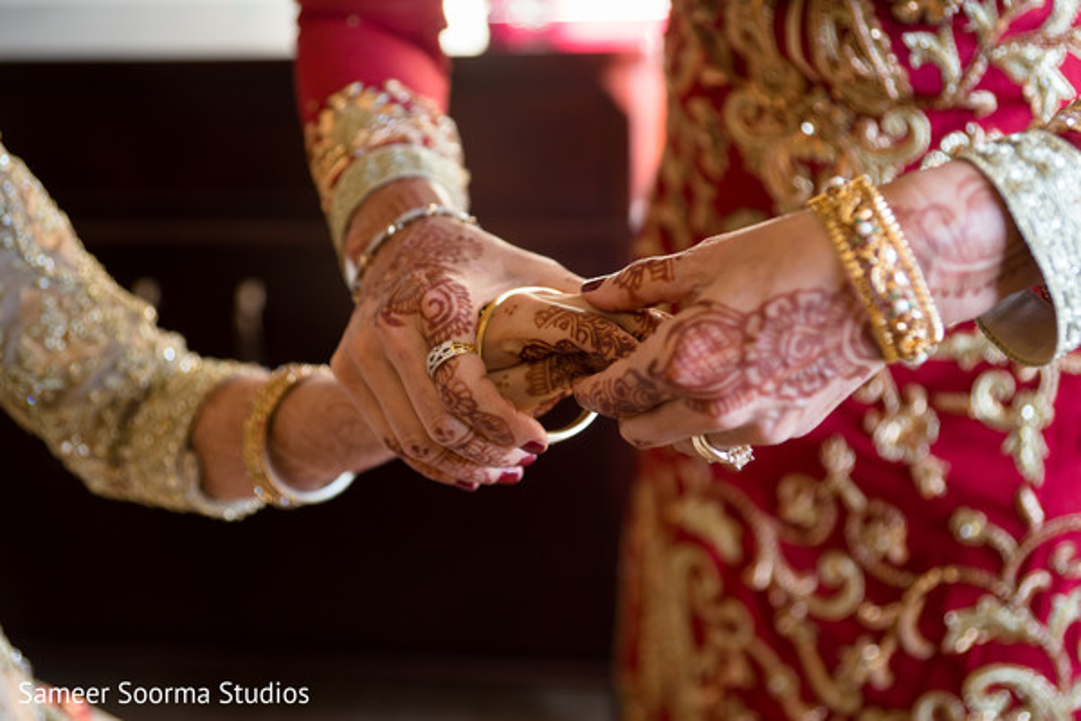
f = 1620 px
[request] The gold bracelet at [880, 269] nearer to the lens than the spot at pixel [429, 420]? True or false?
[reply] True.
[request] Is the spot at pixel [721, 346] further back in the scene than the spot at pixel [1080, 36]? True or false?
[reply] False.
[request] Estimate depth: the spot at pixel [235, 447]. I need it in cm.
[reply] 75.3
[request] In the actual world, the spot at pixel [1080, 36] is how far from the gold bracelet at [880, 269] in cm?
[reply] 22.8
